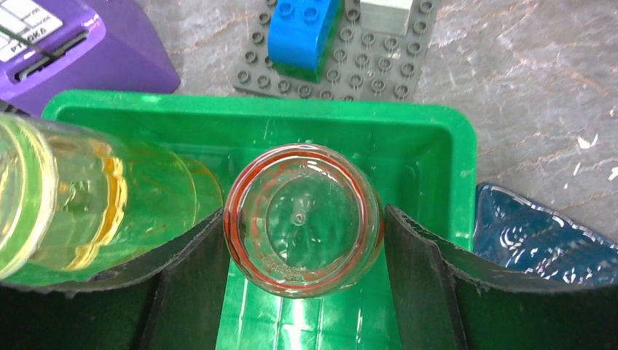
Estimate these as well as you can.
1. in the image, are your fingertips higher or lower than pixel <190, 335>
Higher.
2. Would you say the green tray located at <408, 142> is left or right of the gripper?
Right.
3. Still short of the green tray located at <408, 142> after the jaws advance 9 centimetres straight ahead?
No.
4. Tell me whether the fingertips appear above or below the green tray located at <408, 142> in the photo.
Below.
